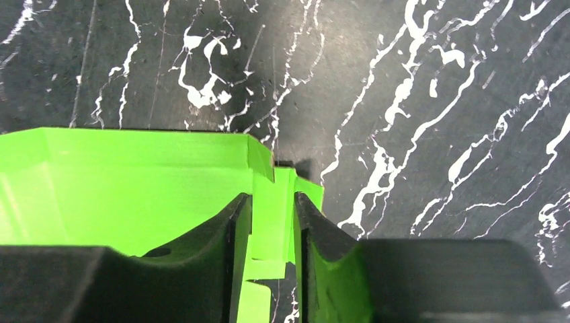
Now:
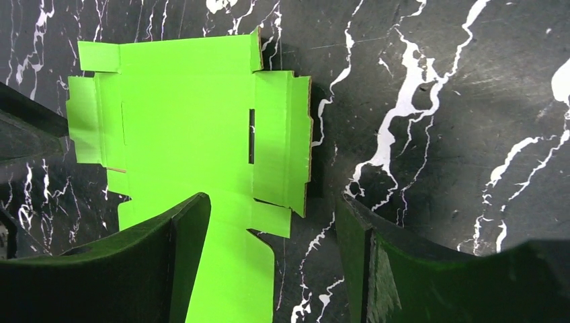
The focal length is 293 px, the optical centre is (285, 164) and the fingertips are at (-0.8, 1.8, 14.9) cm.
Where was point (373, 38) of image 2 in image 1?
[356, 143]
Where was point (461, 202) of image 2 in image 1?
[399, 235]
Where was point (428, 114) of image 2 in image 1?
[387, 191]
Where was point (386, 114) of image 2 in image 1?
[360, 191]
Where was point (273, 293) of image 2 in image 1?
[269, 313]
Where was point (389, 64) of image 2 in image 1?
[365, 161]
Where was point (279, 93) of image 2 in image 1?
[281, 184]
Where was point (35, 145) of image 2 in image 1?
out of view
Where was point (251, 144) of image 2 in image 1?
[251, 219]
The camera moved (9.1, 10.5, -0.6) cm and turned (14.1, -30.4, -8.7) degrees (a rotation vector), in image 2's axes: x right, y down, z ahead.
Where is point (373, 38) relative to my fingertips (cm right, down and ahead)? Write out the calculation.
Same point in image 1: (356, 143)
Lens distortion: small
Corrected for the turn = (356, 143) rotated by (-14.1, 30.4, 8.7) degrees = (570, 254)
Disparity in y = 254 - 38 = 216 px
Pixels from centre = 254 - 164 = 90 px
Depth = (focal length * move down - pixels from centre * move ahead) / disparity = (293 * 10.5 - 90 * (-0.6)) / 216 = (3076.5 - (-54)) / 216 = 3130.5 / 216 = 14.5 cm
Right of the camera = (x - centre x) * depth / focal length = (373 - 285) * 14.5 / 293 = 4.4 cm
Down from the camera = (y - centre y) * depth / focal length = (38 - 164) * 14.5 / 293 = -6.2 cm
From the fingertips = (right, down, depth) - fingertips = (4.4, -6.2, 14.5) - (-0.8, 1.8, 14.9) = (5.2, -8.0, -0.4) cm
Is that point where the fingertips would close? no
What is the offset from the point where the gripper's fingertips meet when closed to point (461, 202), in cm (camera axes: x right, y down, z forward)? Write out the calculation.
Same point in image 1: (399, 235)
Lens distortion: small
Corrected for the turn = (399, 235) rotated by (-14.1, 30.4, 8.7) degrees = (666, 431)
Disparity in y = 431 - 202 = 229 px
Pixels from centre = 431 - 164 = 267 px
Depth = (focal length * move down - pixels from centre * move ahead) / disparity = (293 * 10.5 - 267 * (-0.6)) / 229 = (3076.5 - (-160.2)) / 229 = 3236.7 / 229 = 14.1 cm
Right of the camera = (x - centre x) * depth / focal length = (461 - 285) * 14.1 / 293 = 8.5 cm
Down from the camera = (y - centre y) * depth / focal length = (202 - 164) * 14.1 / 293 = 1.8 cm
From the fingertips = (right, down, depth) - fingertips = (8.5, 1.8, 14.1) - (-0.8, 1.8, 14.9) = (9.3, 0.0, -0.8) cm
Is that point where the fingertips would close? no
